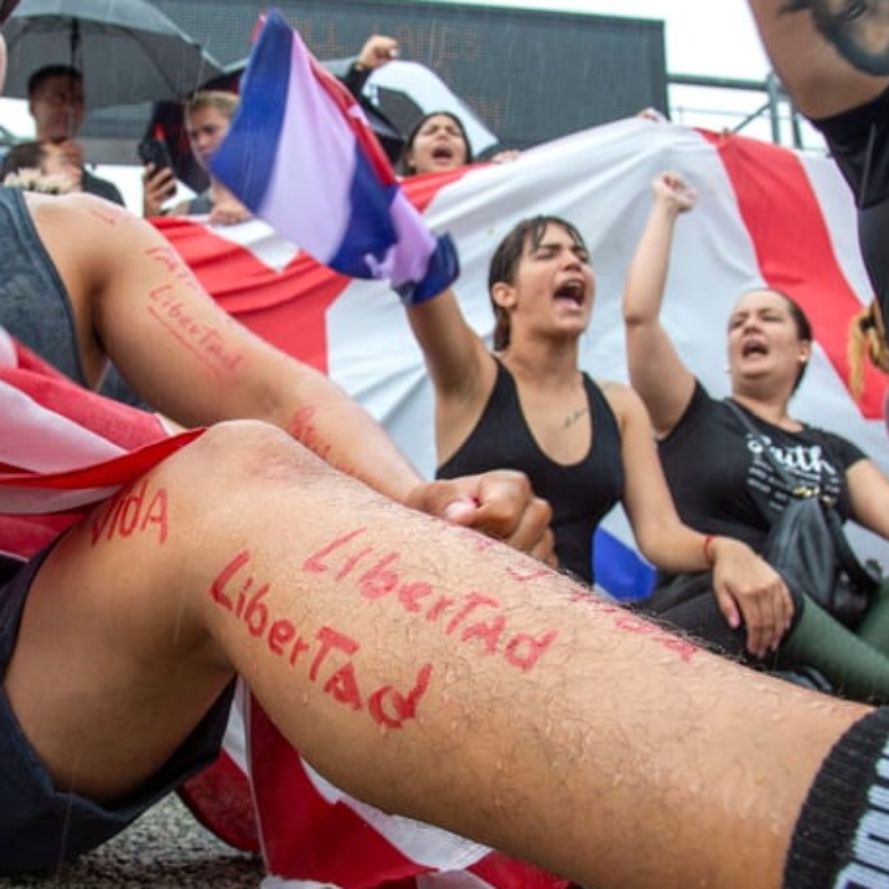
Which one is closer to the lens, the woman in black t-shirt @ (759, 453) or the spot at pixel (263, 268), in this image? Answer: It's the woman in black t-shirt @ (759, 453).
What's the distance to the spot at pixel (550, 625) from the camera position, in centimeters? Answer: Looks like 226.5 cm.
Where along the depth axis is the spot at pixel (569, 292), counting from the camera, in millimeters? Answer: Looks like 4357 mm.
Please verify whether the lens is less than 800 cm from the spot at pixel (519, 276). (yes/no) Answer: yes
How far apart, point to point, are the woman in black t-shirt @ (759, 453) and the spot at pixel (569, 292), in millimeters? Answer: Around 622 mm, point to point.
